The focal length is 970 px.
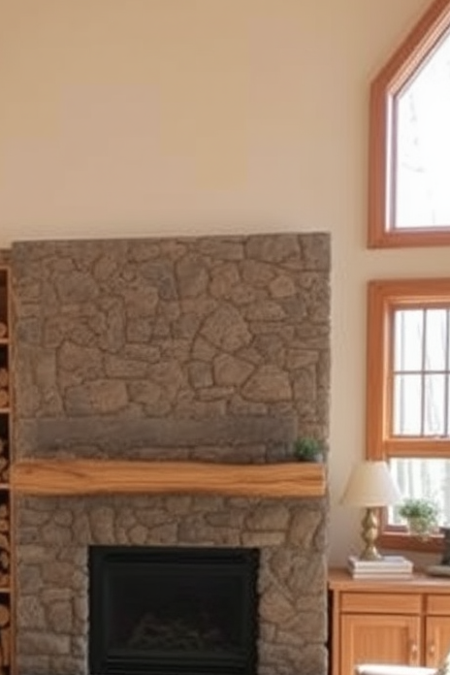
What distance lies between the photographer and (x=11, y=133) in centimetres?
565

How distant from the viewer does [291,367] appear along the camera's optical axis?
5295mm

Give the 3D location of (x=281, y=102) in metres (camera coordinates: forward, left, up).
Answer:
(5.66, -0.30, 1.27)

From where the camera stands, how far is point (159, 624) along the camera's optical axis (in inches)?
207

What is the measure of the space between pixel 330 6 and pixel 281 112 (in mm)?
619

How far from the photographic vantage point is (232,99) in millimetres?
5656

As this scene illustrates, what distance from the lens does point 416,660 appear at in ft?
16.3

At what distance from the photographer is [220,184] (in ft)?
18.4

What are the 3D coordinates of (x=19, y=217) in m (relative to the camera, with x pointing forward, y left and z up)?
(5.59, 1.17, 0.67)

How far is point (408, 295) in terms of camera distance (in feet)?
18.3

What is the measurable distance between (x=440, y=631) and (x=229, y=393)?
5.48 ft

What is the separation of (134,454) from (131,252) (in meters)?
1.10

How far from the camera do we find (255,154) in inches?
221

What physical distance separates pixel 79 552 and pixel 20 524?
365 millimetres

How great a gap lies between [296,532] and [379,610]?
59 cm

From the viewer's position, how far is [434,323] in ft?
18.5

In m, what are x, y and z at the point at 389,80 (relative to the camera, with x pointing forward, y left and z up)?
(5.65, -0.88, 1.37)

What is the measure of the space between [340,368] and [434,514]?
975mm
